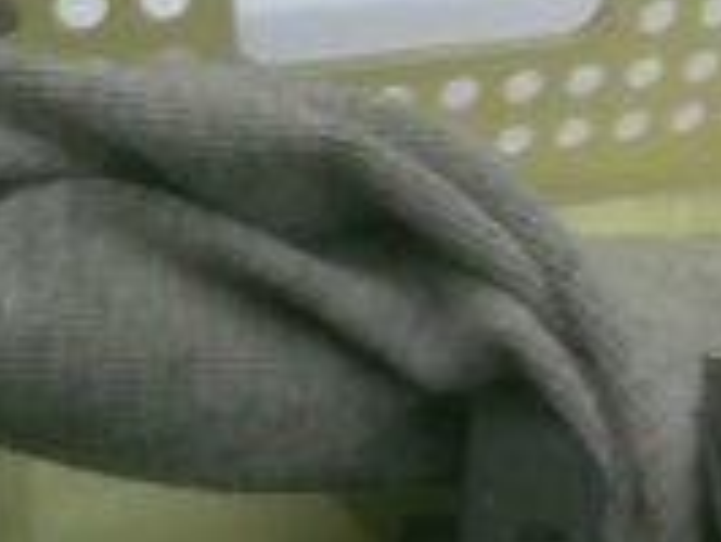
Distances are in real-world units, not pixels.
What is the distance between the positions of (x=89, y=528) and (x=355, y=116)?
0.510 ft

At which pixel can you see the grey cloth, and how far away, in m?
(181,317), 0.102 m

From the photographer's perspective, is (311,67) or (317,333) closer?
(317,333)

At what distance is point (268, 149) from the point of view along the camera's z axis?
0.101 meters

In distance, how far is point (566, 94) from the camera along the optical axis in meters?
0.269

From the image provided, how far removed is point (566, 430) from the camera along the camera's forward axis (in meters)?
0.093

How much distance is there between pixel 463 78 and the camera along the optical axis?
259 millimetres

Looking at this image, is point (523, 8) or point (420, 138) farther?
point (523, 8)

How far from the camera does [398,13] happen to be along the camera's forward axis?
0.245m

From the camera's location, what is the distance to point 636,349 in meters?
0.097

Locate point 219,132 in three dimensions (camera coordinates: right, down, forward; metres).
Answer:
(-0.011, -0.011, 0.101)

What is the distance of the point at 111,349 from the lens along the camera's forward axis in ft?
0.330

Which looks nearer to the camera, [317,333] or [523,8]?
[317,333]

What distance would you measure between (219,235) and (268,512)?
0.144 meters

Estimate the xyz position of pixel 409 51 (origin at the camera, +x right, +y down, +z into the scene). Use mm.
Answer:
(11, -45, 252)

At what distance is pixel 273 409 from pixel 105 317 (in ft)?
0.052

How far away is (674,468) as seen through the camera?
9.0 centimetres
